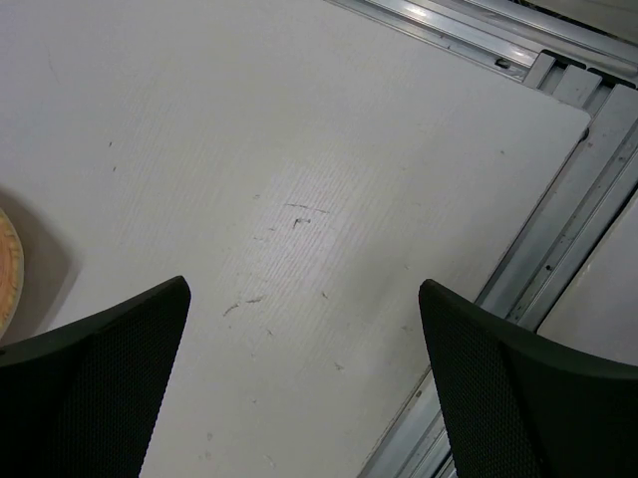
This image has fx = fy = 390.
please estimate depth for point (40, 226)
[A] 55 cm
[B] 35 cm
B
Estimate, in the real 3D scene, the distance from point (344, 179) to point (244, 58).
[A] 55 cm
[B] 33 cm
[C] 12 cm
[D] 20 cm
C
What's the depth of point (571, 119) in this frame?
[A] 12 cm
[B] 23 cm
B
